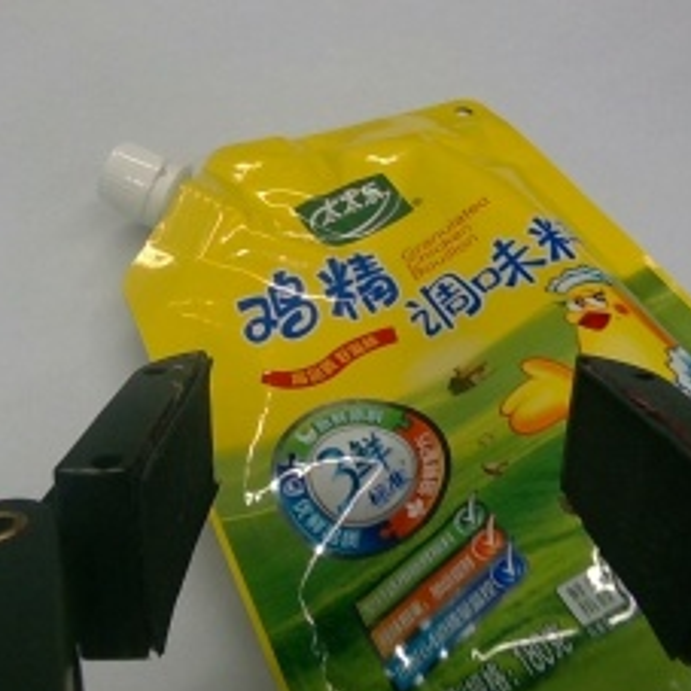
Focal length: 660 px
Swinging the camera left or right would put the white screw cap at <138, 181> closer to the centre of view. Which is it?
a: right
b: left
b: left
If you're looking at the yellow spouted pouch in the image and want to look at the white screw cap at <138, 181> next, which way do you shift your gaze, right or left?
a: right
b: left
b: left
